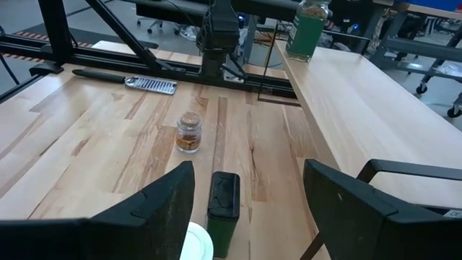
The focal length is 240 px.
[request] camera image wise should i go up or down to be aiming at the green-lidded jar seen at (312,14)
[reply] It's up.
[request] Looking at the image, how far left or right of the fingertips is the green-lidded jar seen at (312,14)?
[reply] Should be 0.116 m right.
[request] Along the tool's pointing axis, how far past the tip is the green-lidded jar seen at (312,14)?
[reply] Looks like 0.303 m.
